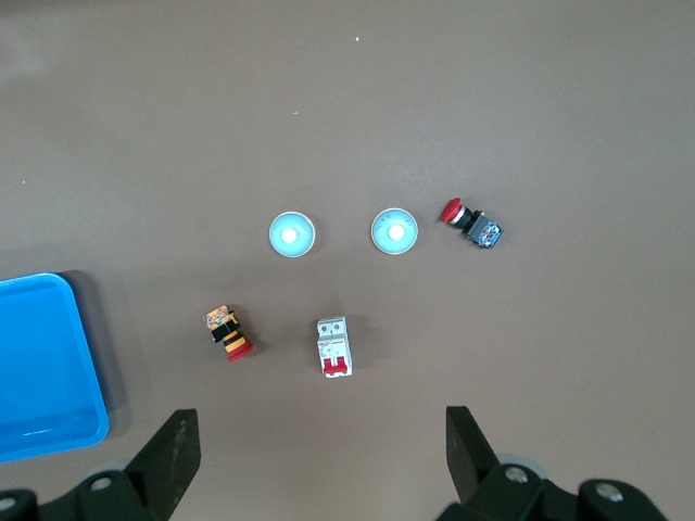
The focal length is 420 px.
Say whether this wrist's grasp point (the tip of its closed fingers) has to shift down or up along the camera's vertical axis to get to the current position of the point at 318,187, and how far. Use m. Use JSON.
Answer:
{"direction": "up", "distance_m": 0.164}

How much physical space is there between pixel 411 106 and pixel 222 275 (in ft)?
1.162

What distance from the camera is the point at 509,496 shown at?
9.6cm

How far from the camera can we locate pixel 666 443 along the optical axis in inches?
24.13

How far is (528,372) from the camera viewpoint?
607 millimetres

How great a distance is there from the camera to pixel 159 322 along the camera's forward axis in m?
0.618

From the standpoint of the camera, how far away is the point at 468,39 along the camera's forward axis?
0.554 meters

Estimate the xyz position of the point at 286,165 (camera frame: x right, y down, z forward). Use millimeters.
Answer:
(-89, -135, 584)

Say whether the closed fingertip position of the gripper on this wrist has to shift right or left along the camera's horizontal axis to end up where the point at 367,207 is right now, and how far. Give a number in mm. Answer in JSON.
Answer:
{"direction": "right", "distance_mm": 35}

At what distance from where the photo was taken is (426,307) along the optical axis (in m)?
0.601

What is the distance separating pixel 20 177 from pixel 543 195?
2.433ft

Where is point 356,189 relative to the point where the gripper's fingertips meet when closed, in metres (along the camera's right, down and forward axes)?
(0.020, -0.161, 0.421)

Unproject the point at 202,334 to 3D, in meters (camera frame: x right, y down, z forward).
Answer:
(-0.217, 0.107, 0.618)

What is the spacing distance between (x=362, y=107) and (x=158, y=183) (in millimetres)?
306

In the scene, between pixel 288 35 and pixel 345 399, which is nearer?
pixel 288 35

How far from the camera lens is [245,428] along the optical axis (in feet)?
2.080

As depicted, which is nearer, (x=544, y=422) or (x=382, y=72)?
(x=382, y=72)

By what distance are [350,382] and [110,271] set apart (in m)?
0.388

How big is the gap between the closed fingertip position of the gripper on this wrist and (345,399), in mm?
481

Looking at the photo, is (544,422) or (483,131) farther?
(544,422)

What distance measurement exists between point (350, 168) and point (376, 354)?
26.8cm

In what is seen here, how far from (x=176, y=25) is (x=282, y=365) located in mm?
496

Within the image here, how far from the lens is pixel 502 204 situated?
57.9 centimetres

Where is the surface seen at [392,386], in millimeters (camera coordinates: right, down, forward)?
(63, 184, 618)

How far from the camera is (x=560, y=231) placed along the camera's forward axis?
58.1 centimetres
